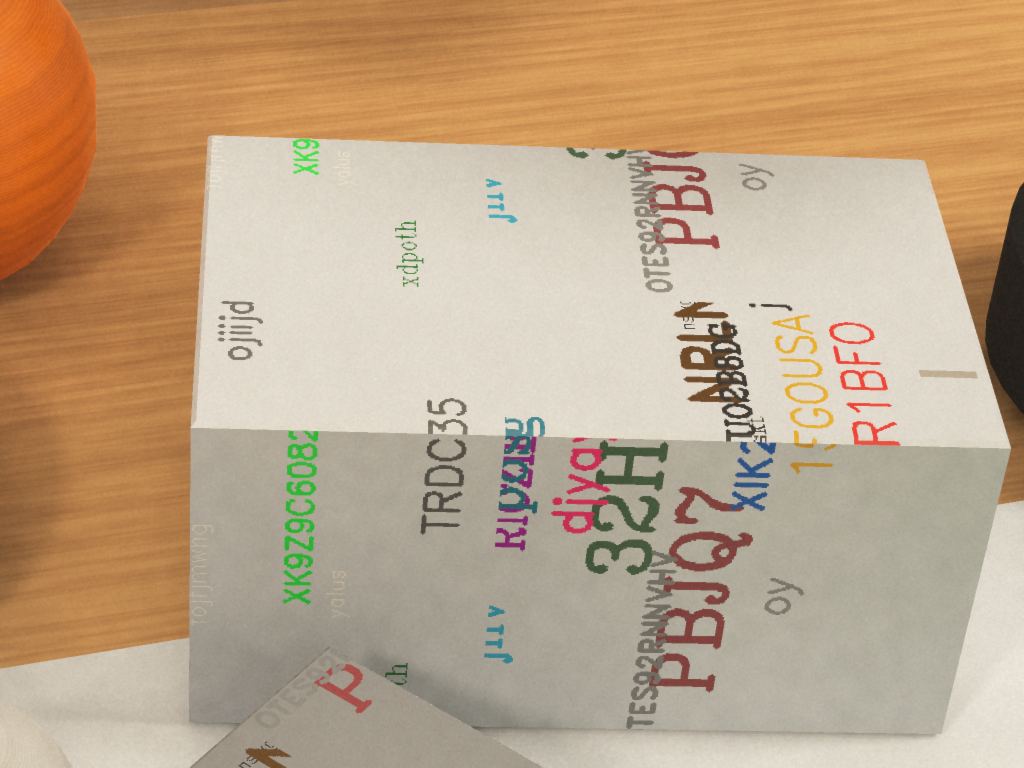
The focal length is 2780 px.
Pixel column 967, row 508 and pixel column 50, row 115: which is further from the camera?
pixel column 50, row 115
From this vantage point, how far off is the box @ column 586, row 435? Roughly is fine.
about 424 mm
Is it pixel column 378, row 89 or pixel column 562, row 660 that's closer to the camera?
pixel column 562, row 660
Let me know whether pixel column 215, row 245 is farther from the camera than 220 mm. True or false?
true
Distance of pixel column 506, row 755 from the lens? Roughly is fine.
about 417 mm
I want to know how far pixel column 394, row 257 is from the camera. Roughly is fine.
about 456 mm
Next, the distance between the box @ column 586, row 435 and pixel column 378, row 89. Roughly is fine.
about 210 mm
